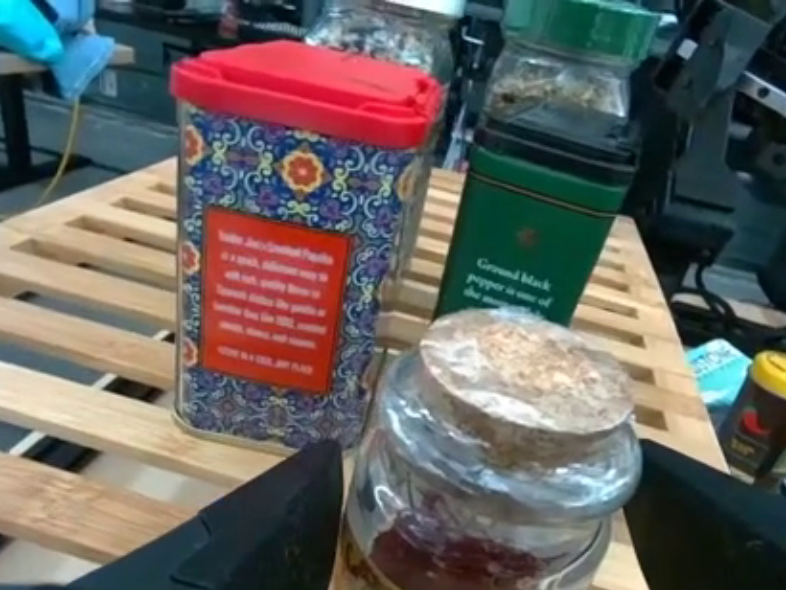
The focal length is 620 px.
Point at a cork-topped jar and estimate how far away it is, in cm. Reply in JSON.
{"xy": [495, 500], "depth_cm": 7.7}
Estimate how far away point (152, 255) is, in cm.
22.2
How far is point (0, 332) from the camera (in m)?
0.165
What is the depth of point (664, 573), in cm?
8.8
